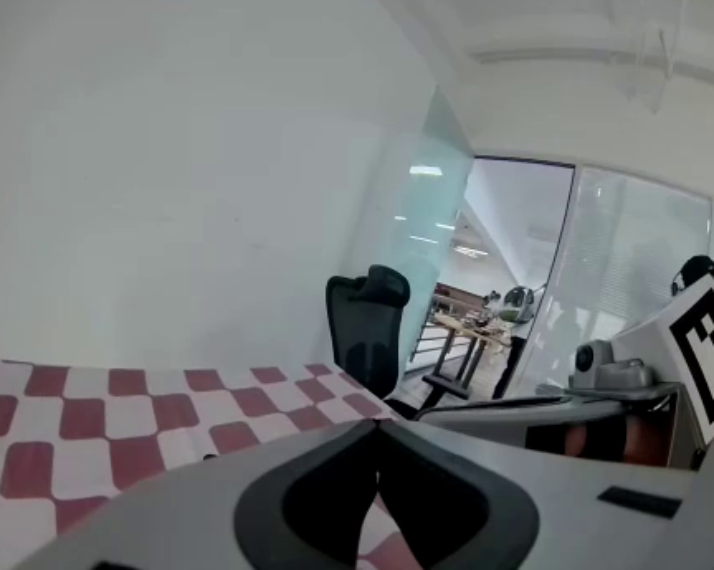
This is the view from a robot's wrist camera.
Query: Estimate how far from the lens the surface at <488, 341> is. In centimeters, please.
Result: Depth: 241.6 centimeters.
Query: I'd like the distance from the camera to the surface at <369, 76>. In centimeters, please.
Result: Its depth is about 110.6 centimeters.
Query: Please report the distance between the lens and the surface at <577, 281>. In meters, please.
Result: Somewhere near 1.403 meters.
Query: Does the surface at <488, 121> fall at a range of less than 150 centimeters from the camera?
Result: No
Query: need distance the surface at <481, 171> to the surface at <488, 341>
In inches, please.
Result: Best guess: 68.9 inches.
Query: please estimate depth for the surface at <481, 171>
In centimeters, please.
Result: The surface at <481, 171> sits about 211.3 centimeters away.
